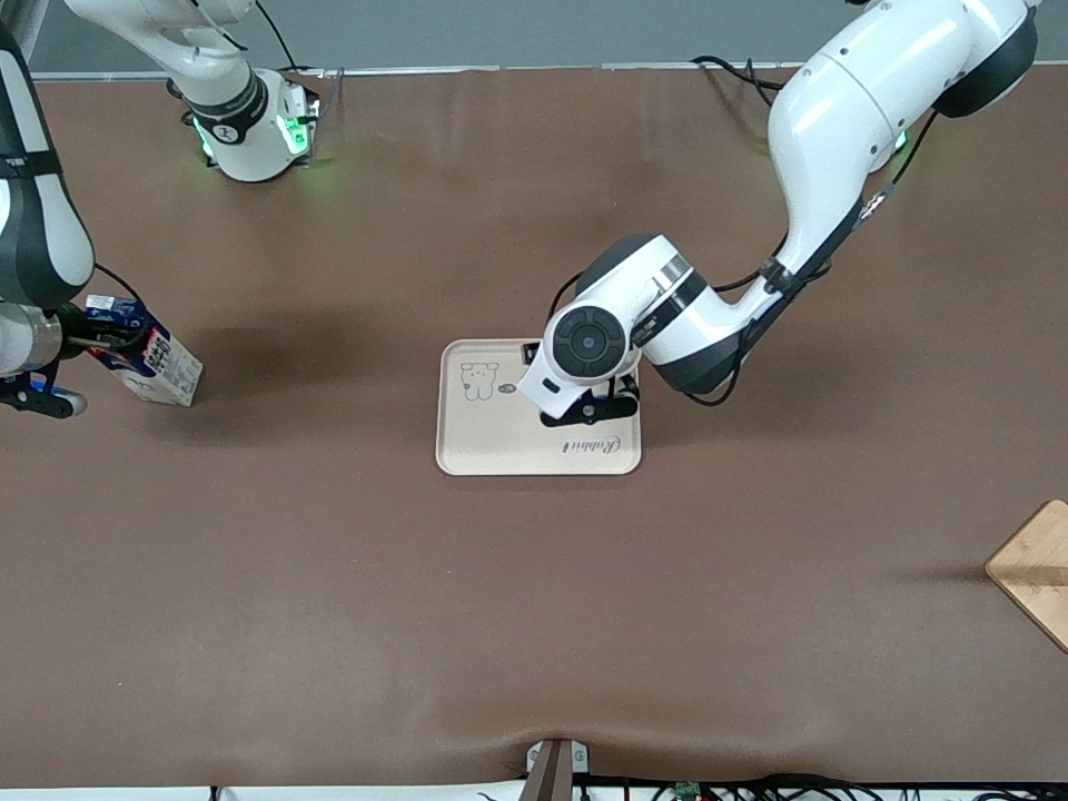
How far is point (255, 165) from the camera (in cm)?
124.8
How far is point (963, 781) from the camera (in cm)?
93.9
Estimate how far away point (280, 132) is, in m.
1.24
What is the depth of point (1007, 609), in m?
1.01
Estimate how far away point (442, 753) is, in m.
0.95
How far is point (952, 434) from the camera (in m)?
1.10
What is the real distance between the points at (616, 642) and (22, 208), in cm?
83.2
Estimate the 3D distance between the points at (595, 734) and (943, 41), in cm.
84.5
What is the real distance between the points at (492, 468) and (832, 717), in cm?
57.0
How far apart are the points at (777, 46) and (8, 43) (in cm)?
231.6
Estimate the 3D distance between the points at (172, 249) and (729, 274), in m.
0.93
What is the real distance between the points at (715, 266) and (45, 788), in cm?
120.9
